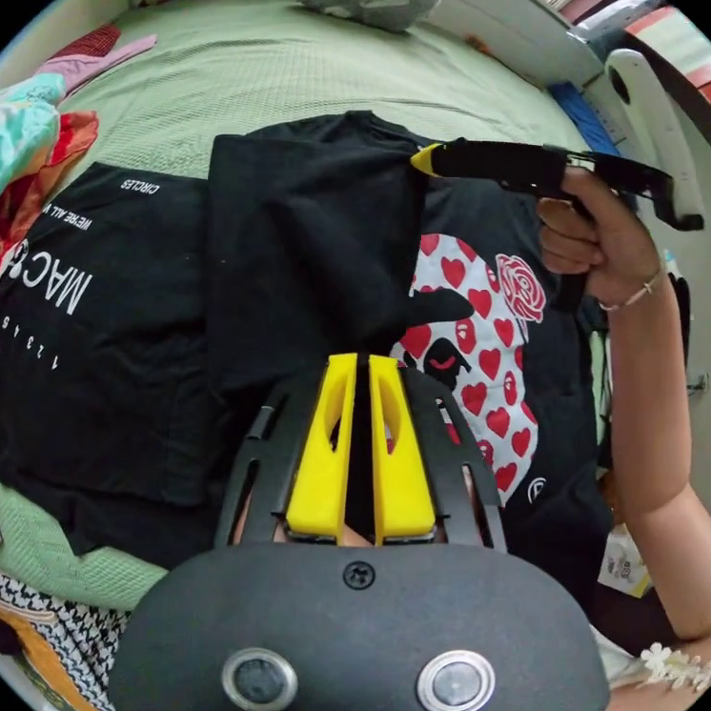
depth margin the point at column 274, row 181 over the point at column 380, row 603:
18.1 centimeters
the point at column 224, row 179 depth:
21.0 centimeters
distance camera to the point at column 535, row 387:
31.8 centimeters
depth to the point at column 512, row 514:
29.1 centimeters
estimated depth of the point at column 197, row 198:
20.9 centimeters
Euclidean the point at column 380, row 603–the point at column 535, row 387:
37.1 centimeters
